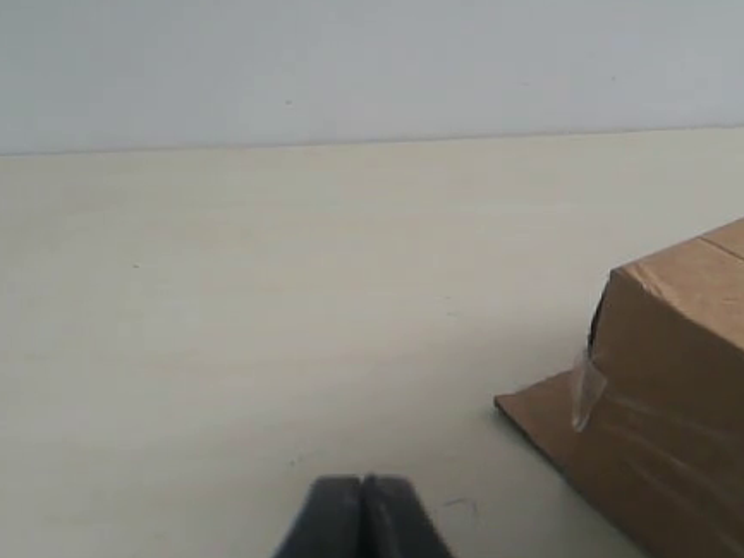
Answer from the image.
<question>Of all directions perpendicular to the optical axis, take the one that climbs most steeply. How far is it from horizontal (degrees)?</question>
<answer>58</answer>
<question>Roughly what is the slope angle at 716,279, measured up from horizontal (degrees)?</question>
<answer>1</answer>
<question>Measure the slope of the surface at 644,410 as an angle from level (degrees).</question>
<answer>86</answer>
